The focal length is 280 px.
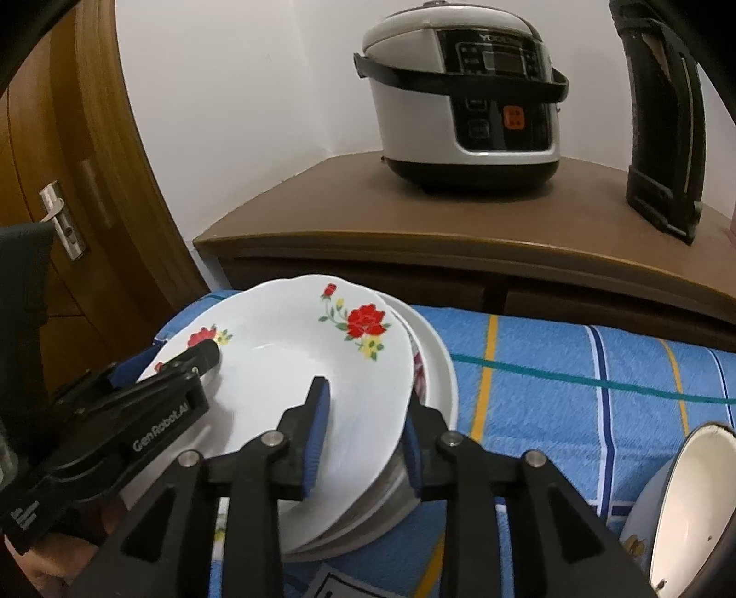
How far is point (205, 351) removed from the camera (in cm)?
15.5

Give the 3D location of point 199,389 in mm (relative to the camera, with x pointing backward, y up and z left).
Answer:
(-108, -33, 71)

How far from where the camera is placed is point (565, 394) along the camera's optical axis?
0.126 meters

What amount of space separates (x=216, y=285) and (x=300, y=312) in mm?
273

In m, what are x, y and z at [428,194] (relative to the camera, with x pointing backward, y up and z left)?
(-0.265, 0.123, -0.071)

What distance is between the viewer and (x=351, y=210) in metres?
0.269

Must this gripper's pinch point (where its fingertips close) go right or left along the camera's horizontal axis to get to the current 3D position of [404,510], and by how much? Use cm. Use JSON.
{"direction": "right", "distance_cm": 1.8}

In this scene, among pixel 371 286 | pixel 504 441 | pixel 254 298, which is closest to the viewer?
pixel 504 441

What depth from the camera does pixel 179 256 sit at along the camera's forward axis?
314mm

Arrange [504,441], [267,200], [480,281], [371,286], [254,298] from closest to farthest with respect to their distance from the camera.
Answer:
1. [504,441]
2. [254,298]
3. [480,281]
4. [371,286]
5. [267,200]

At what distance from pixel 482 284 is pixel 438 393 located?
0.356 feet

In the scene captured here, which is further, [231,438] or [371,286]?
[371,286]

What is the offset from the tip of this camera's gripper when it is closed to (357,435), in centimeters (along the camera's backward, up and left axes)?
(3.1, -0.8, 0.2)

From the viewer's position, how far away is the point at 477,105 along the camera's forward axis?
16.8cm

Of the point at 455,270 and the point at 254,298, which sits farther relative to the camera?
the point at 455,270

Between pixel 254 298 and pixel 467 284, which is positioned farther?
pixel 467 284

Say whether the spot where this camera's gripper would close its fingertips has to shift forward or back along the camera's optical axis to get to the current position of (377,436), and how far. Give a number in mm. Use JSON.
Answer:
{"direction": "back", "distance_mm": 39}

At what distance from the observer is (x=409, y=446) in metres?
0.080

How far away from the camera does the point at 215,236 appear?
31.5 cm

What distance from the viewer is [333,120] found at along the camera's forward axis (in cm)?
51.4

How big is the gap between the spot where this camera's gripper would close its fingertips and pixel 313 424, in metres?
0.046

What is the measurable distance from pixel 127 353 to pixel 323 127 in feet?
2.077

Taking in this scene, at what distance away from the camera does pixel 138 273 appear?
0.304m

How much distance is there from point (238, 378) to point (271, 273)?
0.172 m

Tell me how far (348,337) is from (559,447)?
13.0cm

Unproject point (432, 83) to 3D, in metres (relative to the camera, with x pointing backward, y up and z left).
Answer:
(-0.165, 0.186, -0.058)

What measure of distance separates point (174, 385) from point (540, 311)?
24.4 cm
